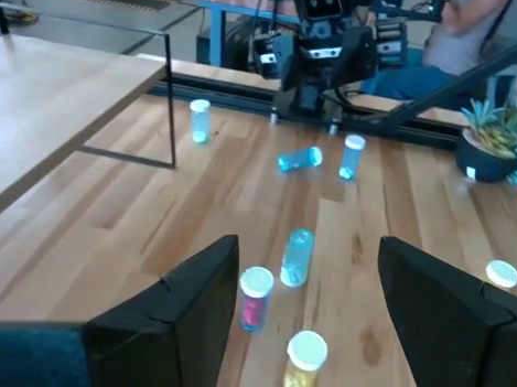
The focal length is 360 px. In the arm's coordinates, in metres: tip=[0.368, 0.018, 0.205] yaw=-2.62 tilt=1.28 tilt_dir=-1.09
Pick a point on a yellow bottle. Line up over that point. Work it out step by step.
Yellow bottle: at (307, 350)
Where the gripper would land: below the image
Gap right in the image ≈ 0.024 m
Gap up in the image ≈ 0.058 m
Image right, in the arm's axes = (cos(yaw), sin(yaw)) = (cos(-2.62), sin(-2.62)) = (-0.867, -0.498)
Image up, in the arm's axes = (-sin(yaw), cos(yaw)) = (0.498, -0.867)
Move = gap right · image right + gap up · image up = 0.024 · (-0.867, -0.498) + 0.058 · (0.498, -0.867) = (0.008, -0.062) m
Goal = tip + move = (0.368, 0.018) + (0.008, -0.062) = (0.376, -0.044) m
Length of the move = √(0.008² + (-0.062)²) = 0.063 m
Lined up already (within 0.02 m)? 0.063 ≥ 0.02, so no
